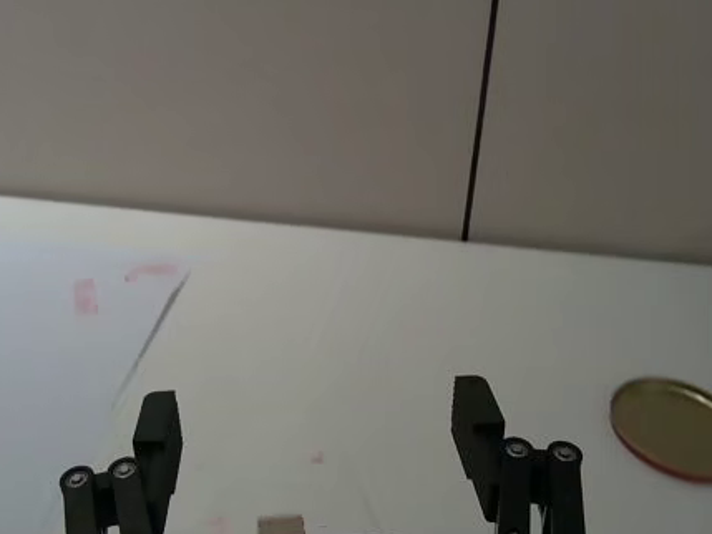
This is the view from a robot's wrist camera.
### For the log: distance between the stamp at x=279, y=524 and the round gold disc at x=679, y=428? (Unit: cm)
About 21.1 centimeters.

### How long would a straight line from the surface at x=684, y=256 to the surface at x=198, y=498 be? (Unit: cm)
My estimate is 37.5 centimeters.

### Looking at this photo, what's the depth of the stamp at x=279, y=524? (Unit: cm)
29.9 centimeters or so.

### What depth would a depth sensor at the camera report for the round gold disc at x=679, y=428? (Unit: cm)
Depth: 35.5 centimeters.

